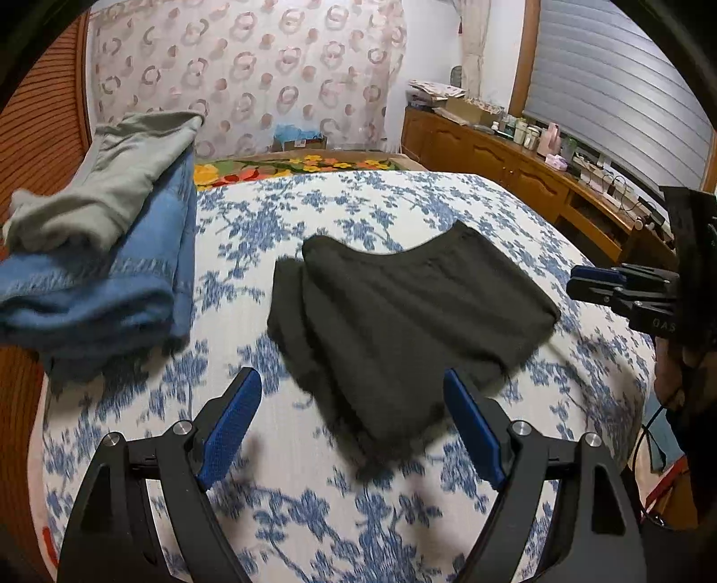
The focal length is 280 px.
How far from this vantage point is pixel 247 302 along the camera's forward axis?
191 mm

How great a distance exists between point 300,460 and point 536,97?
2173mm

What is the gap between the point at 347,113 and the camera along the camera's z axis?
1.660 meters

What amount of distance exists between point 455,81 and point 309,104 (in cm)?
118.6

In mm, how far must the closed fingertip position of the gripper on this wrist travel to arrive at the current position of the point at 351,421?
29

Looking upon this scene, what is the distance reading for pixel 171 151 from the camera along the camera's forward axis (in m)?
0.162

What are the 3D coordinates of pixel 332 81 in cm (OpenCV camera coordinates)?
(-13.0, -151.7, 146.8)

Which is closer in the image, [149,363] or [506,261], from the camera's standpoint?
[149,363]

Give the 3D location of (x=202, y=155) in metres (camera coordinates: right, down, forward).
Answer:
(-1.021, -1.001, 1.512)

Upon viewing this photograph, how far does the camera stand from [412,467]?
12.5cm

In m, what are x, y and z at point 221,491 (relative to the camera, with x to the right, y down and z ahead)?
(-0.066, 0.096, 0.104)

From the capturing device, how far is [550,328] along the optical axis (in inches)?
7.50

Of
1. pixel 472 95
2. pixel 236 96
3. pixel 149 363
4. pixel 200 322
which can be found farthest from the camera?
pixel 472 95

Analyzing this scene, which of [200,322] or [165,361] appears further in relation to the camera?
[200,322]

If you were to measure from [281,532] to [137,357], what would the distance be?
0.473 ft

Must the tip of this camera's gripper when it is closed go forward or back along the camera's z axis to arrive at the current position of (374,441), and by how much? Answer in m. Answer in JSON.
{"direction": "back", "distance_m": 0.021}

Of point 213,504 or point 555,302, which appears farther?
point 555,302

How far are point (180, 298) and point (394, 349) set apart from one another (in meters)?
0.143

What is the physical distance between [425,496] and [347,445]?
5.1cm

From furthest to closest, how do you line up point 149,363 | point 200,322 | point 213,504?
point 200,322 > point 149,363 > point 213,504

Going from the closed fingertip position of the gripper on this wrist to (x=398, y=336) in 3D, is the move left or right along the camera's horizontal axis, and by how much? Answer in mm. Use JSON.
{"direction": "right", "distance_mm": 25}

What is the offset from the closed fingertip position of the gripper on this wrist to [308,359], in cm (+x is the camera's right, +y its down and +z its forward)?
(-2.4, -0.1, 2.5)

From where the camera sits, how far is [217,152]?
5.053ft

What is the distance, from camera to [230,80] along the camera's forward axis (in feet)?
4.000

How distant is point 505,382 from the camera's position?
165mm

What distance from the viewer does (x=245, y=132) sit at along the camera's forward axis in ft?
5.000

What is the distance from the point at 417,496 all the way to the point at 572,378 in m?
0.163
